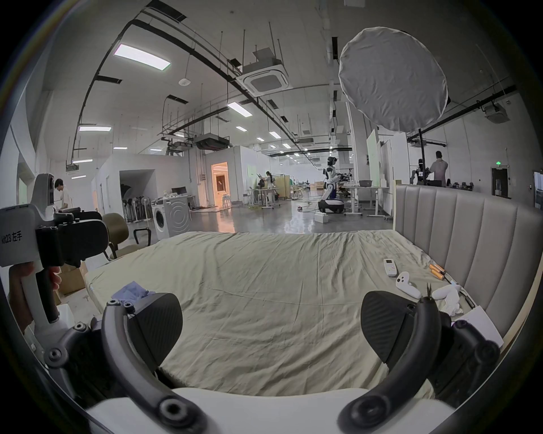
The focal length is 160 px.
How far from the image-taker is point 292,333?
0.35m

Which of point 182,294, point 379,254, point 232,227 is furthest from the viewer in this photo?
point 232,227

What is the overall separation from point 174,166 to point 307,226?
711.9 centimetres

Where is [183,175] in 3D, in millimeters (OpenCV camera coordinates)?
(-4537, -2128, 7310)

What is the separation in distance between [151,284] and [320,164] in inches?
299.68

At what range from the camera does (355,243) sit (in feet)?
2.93

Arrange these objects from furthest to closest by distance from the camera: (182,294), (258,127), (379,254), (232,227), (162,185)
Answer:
(258,127) → (162,185) → (232,227) → (379,254) → (182,294)

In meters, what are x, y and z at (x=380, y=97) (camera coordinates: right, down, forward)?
(0.796, -0.880, 0.772)

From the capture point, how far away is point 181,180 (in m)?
7.22

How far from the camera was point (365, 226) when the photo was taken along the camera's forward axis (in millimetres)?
2756

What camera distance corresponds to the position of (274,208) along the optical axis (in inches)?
232.68

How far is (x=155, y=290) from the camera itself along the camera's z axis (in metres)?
0.53

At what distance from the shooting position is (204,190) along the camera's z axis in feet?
25.60

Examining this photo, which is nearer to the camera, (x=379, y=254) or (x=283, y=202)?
(x=379, y=254)

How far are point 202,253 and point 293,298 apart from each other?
0.66 m

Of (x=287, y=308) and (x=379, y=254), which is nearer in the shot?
(x=287, y=308)

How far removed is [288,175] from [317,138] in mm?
2542

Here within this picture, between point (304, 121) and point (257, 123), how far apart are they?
2.43m

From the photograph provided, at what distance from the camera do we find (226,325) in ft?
1.28

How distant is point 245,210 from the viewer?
610.2cm

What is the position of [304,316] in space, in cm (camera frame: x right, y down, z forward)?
(9.8, 29.7, 41.3)

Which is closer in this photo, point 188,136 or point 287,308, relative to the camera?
point 287,308

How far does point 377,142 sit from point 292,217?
3000mm
